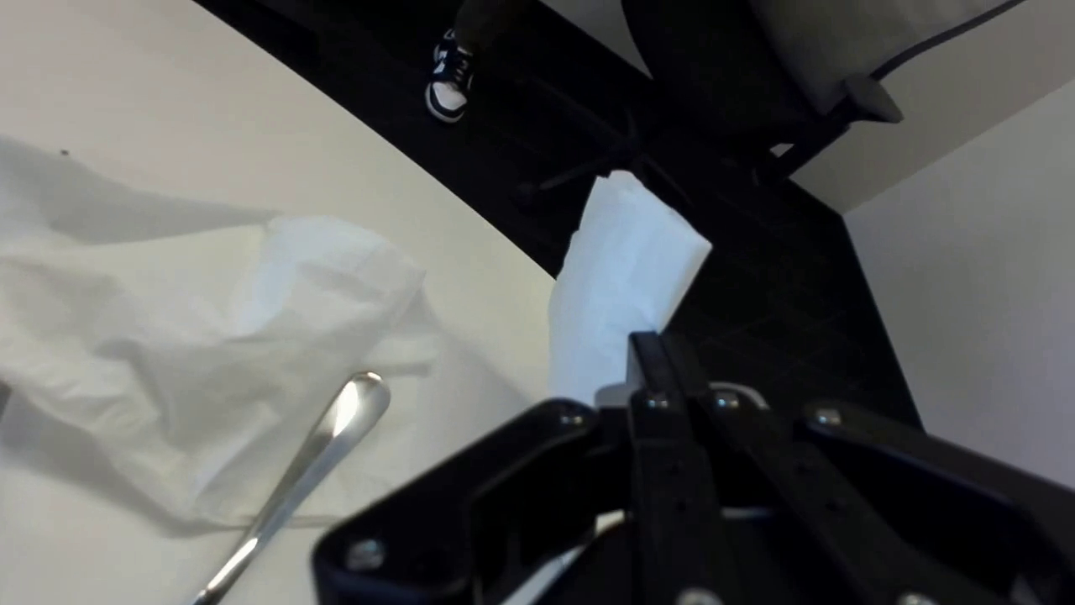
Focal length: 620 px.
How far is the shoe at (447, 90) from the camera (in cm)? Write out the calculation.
Physical span ≈ 19.9 cm
Endpoints: (441, 120), (457, 45)
Apparent span = √((457 − 441)² + (120 − 45)²) = 77 px
Distance from the camera = focal length × physical span ÷ apparent span = 620 × 19.9 ÷ 77 = 160.2 cm
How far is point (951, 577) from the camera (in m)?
0.073
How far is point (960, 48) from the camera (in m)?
2.163
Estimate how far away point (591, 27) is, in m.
2.175
